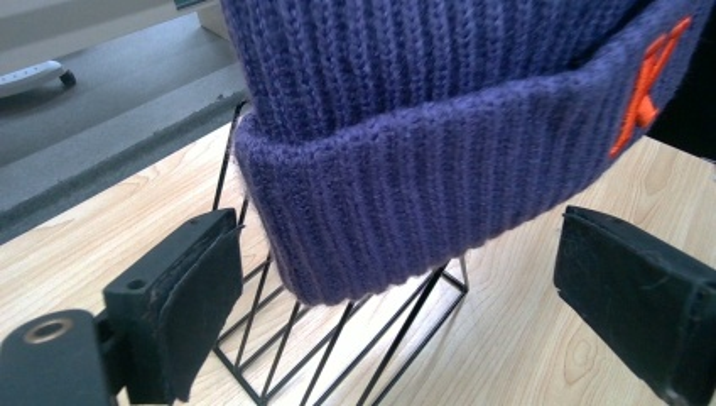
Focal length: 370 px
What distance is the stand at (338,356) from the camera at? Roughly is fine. The stand at (338,356) sits about 30 cm away.
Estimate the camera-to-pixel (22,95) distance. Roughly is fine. 142 cm, roughly.
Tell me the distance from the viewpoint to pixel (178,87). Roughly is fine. About 151 cm.
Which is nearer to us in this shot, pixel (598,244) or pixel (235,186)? The closer one is pixel (598,244).
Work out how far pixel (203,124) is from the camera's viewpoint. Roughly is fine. 137 cm.
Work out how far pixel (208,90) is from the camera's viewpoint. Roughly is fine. 151 cm from the camera.
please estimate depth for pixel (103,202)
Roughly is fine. Roughly 39 cm from the viewpoint.
